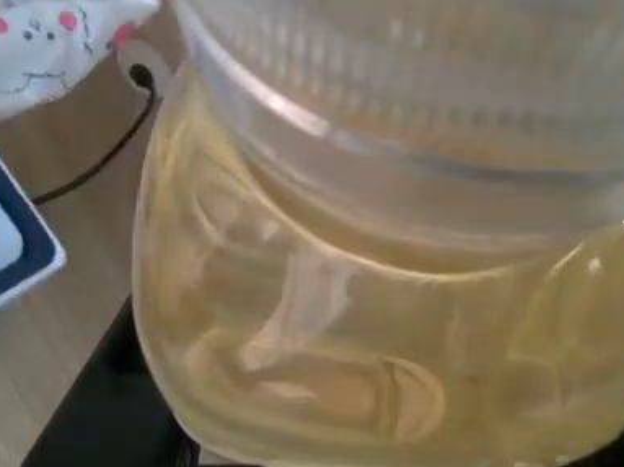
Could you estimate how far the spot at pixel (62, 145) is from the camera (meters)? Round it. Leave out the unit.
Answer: 0.38
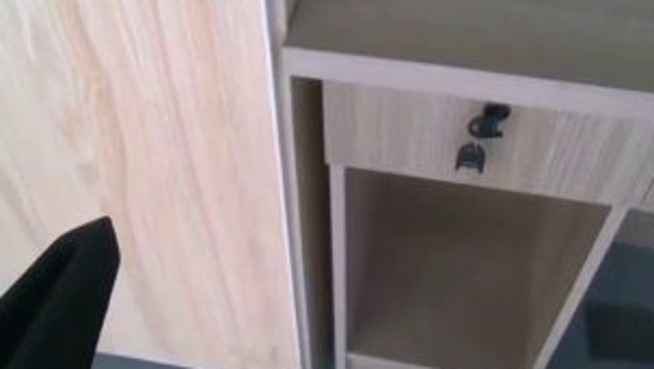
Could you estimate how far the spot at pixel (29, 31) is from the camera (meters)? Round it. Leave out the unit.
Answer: 0.61
